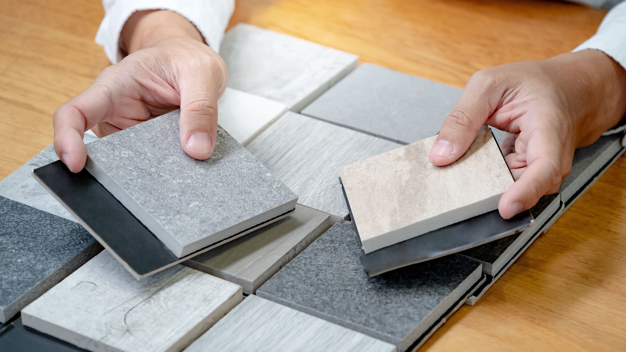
Prompt: Let me know the depth of the beige tile sample @ column 422, row 190. In m, please.
Response: approximately 0.50m

Prompt: real length of the dark gray tile sample @ column 365, row 295 (m)?
Response: approximately 0.11m

Prompt: What is the longest measurement of the beige tile sample @ column 422, row 190 (m)?
Response: approximately 0.09m

